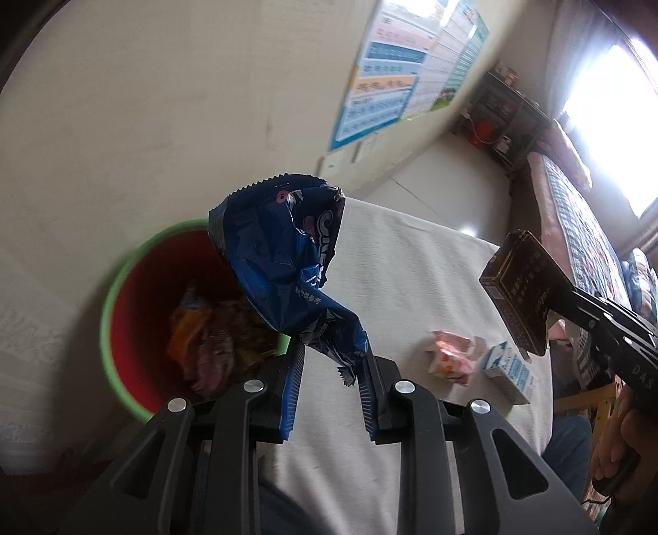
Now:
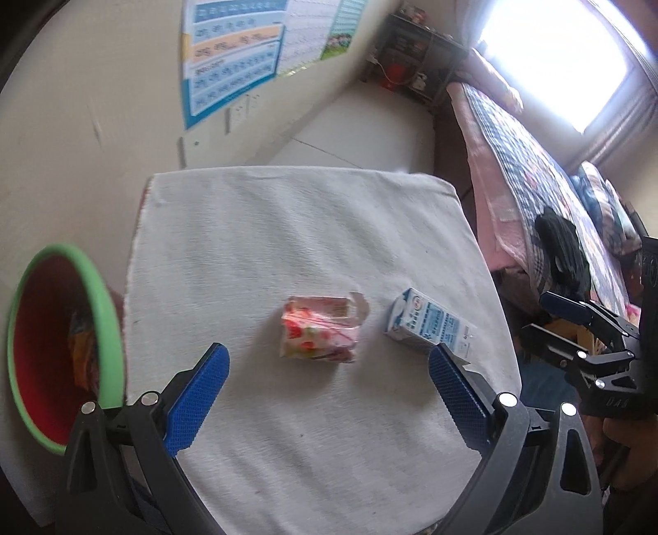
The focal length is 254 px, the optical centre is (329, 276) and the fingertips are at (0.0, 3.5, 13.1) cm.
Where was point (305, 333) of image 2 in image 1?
[450, 359]
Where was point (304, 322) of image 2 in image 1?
[448, 351]
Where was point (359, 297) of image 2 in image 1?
[479, 341]
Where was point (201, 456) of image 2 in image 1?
[341, 446]
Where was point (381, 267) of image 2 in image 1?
[485, 321]
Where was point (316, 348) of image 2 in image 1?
[453, 371]
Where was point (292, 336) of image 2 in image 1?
[443, 360]
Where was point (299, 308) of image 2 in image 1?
[444, 340]
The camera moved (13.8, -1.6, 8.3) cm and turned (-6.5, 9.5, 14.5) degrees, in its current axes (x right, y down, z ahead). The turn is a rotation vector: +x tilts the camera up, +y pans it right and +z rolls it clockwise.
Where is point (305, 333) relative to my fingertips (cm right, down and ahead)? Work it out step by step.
Match in image 1: (450, 359)
Lens distortion: too large to triangulate
Estimated depth ≈ 22.0 cm
Right of the camera = (x - centre x) * depth / focal length = (305 - 329) * 22.0 / 254 = -2.1 cm
Down from the camera = (y - centre y) * depth / focal length = (333 - 276) * 22.0 / 254 = 4.9 cm
From the fingertips = (right, down, depth) - fingertips = (-2.1, 4.9, 22.0) - (0.0, 3.5, 13.1) = (-2.1, 1.4, 8.9) cm
Between the fingers? no
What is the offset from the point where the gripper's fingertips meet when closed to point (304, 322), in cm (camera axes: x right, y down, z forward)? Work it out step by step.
Match in image 1: (448, 351)
Lens distortion: too large to triangulate
Estimated depth ≈ 22.5 cm
Right of the camera = (x - centre x) * depth / focal length = (304 - 329) * 22.5 / 254 = -2.2 cm
Down from the camera = (y - centre y) * depth / focal length = (322 - 276) * 22.5 / 254 = 4.1 cm
From the fingertips = (right, down, depth) - fingertips = (-2.2, 4.1, 22.5) - (0.0, 3.5, 13.1) = (-2.2, 0.6, 9.4) cm
Between the fingers? no
